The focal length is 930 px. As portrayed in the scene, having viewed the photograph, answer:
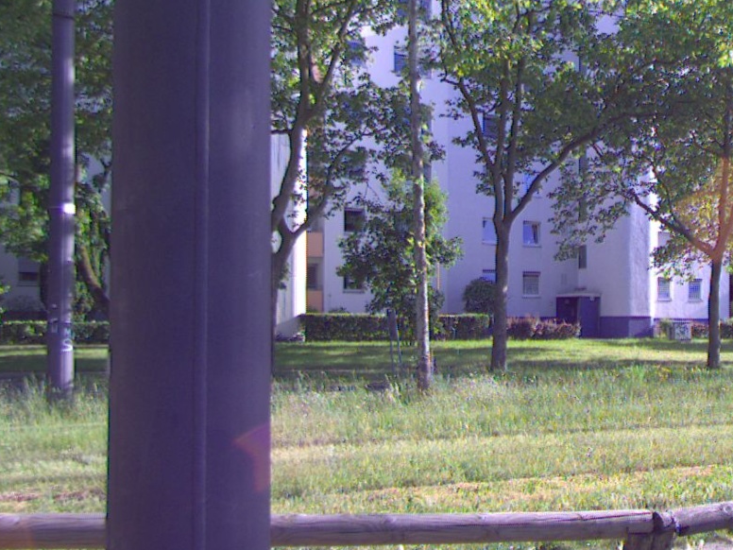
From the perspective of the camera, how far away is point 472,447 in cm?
869

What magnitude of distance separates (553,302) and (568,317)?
137 centimetres

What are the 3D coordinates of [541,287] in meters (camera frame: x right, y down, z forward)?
(10.01, 0.68, 52.55)

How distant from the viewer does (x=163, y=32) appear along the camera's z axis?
195cm

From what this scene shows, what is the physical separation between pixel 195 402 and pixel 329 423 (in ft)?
5.05

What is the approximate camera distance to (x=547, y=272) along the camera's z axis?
52786mm

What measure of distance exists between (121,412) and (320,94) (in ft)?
45.4

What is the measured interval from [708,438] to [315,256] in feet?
129

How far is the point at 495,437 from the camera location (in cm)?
1012

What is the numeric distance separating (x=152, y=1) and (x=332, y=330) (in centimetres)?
4043

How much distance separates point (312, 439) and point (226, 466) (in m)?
2.13

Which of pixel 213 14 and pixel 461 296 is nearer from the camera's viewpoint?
pixel 213 14

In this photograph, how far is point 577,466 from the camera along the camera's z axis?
26.8 feet

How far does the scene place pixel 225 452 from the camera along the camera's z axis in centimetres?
969

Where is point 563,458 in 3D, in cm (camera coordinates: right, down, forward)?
(186, 168, 865)

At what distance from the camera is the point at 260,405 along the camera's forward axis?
13997 millimetres

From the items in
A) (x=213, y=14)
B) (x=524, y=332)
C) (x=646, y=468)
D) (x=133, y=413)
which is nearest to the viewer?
(x=213, y=14)

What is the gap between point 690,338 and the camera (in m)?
42.4

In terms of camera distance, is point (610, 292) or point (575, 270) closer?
point (610, 292)

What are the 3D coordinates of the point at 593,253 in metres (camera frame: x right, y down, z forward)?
(12.84, -1.18, 51.47)

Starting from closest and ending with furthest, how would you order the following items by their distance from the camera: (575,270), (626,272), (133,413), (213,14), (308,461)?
(213,14), (308,461), (133,413), (626,272), (575,270)

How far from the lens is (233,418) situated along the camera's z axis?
37.8 ft
